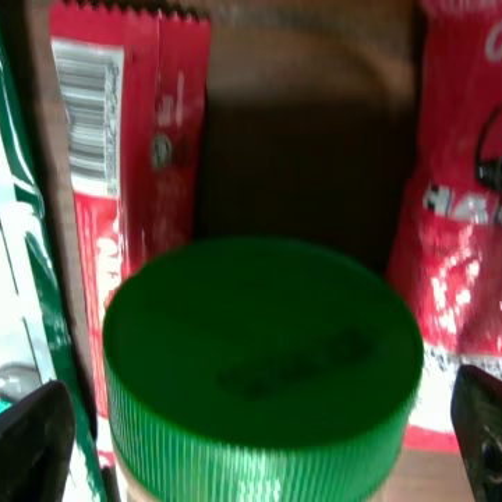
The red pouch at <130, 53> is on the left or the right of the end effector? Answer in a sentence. To center on the red pouch at <130, 53>, the arm must translate left.
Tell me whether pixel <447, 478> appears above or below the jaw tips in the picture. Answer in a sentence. In the picture, pixel <447, 478> is below the jaw tips.
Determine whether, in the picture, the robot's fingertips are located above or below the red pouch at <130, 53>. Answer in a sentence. In the picture, the robot's fingertips are below the red pouch at <130, 53>.
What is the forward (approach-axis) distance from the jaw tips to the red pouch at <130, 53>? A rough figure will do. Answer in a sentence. Ignoring sideways offset, the red pouch at <130, 53> is ahead of the fingertips along the gripper's pointing direction by 3 cm.
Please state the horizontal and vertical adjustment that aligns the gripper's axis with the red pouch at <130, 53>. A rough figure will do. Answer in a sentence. To center the red pouch at <130, 53> on the tool axis, the gripper moves 3 cm left and 7 cm up.
